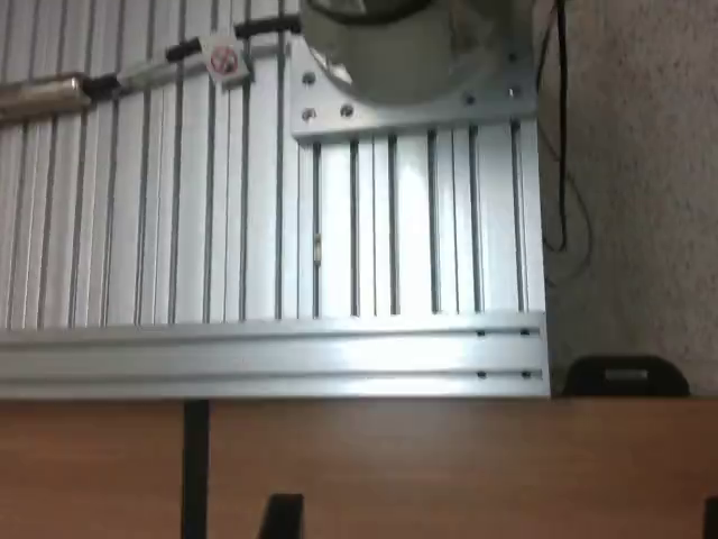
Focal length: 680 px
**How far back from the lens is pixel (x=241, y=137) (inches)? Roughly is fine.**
approximately 21 inches

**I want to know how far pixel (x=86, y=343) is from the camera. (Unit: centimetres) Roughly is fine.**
approximately 55 centimetres

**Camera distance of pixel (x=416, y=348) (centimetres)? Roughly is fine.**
approximately 48 centimetres

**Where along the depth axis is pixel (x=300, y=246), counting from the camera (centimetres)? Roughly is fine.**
approximately 52 centimetres

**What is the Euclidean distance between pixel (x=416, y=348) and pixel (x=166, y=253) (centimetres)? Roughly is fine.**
approximately 21 centimetres

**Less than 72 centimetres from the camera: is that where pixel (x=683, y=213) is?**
no

